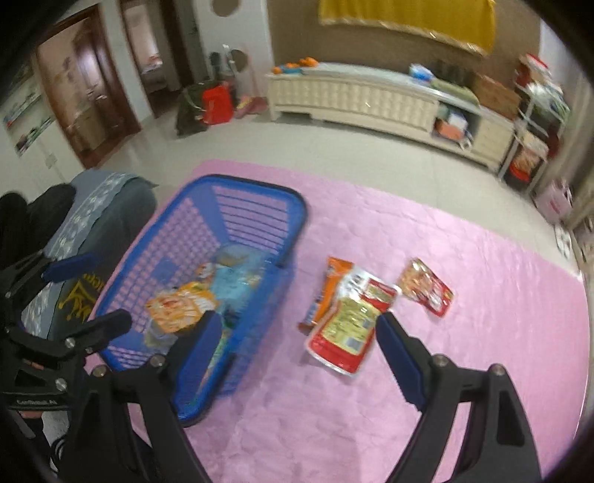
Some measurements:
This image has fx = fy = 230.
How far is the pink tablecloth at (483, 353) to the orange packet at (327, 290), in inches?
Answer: Roughly 9.8 inches.
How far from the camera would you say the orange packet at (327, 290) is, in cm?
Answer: Roughly 27.7 centimetres.
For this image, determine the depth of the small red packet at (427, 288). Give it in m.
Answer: Roughly 0.274 metres.
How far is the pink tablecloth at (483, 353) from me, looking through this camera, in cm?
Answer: Roughly 21.7 centimetres.
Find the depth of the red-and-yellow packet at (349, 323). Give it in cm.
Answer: Roughly 25.5 centimetres.
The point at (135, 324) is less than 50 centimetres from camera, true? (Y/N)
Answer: Y.
